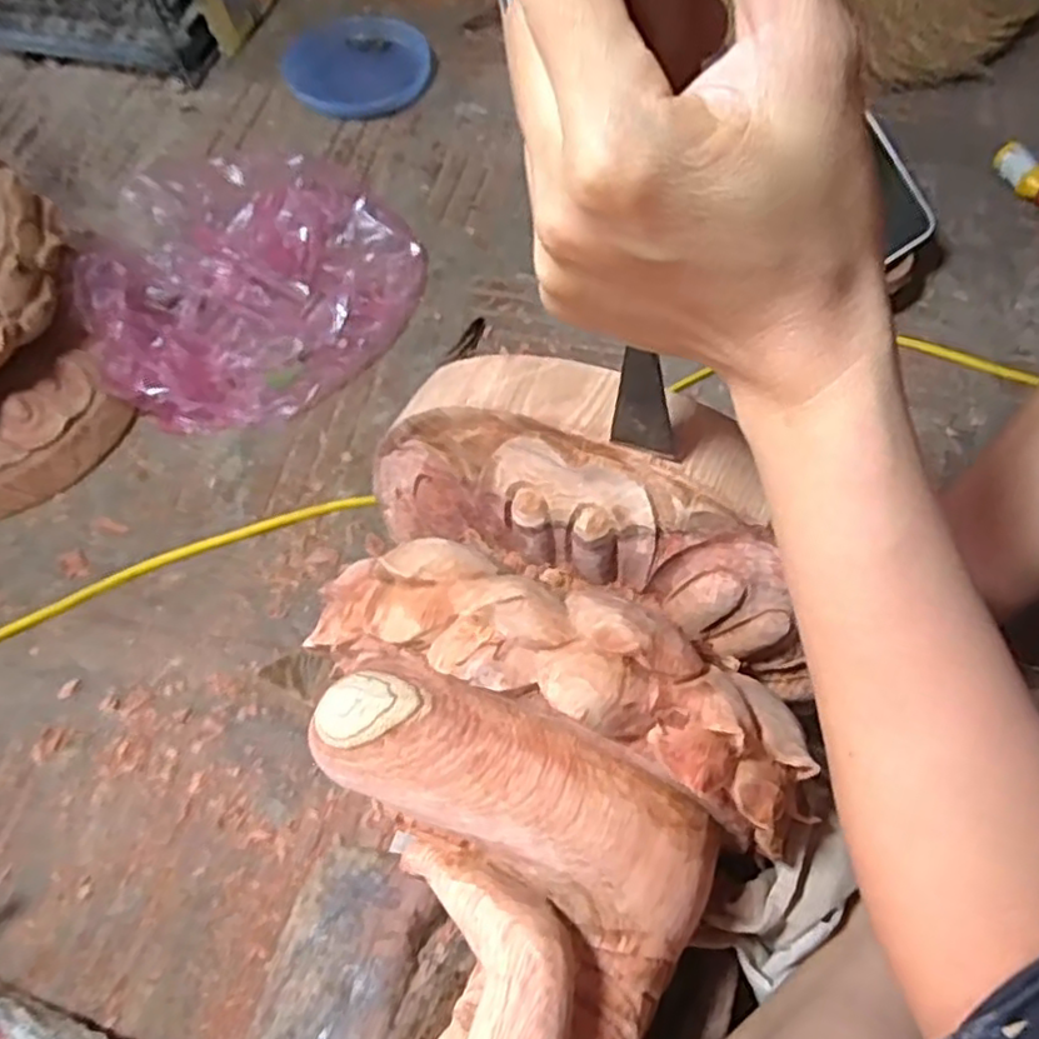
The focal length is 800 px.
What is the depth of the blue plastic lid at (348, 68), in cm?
77.8
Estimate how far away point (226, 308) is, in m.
0.58
